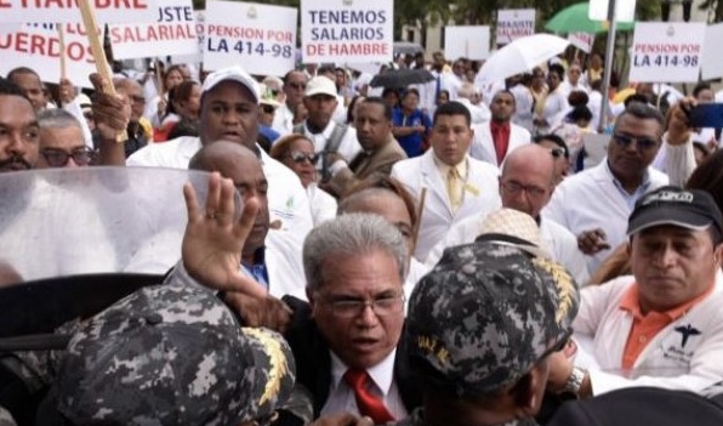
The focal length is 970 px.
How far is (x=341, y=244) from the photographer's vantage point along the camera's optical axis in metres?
2.42

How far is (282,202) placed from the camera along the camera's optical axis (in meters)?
4.36

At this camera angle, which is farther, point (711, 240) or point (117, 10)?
point (117, 10)

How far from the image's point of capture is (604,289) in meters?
3.07

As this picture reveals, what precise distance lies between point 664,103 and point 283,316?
1158 cm

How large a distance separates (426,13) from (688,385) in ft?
142

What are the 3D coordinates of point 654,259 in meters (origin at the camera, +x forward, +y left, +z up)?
(2.77, -0.84, -0.13)

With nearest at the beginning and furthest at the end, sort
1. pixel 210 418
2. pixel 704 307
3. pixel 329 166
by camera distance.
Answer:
pixel 210 418
pixel 704 307
pixel 329 166

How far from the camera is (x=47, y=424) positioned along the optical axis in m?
1.65

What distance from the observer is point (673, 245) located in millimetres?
2757

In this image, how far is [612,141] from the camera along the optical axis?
16.5 feet

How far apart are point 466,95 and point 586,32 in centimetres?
673

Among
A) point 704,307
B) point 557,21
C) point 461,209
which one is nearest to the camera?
point 704,307

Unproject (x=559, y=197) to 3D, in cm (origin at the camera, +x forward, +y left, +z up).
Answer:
(504, -104, 8)

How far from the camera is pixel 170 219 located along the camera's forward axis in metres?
2.24

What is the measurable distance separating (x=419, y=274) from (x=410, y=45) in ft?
96.8

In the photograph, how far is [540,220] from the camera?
442cm

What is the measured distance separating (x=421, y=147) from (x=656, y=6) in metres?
28.5

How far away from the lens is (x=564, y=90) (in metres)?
14.7

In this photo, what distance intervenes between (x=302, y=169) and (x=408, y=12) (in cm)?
3912

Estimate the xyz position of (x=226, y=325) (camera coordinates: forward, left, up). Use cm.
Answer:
(155, 22, -18)

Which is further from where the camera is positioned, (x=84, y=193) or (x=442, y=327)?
(x=84, y=193)

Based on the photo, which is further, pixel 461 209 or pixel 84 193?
pixel 461 209
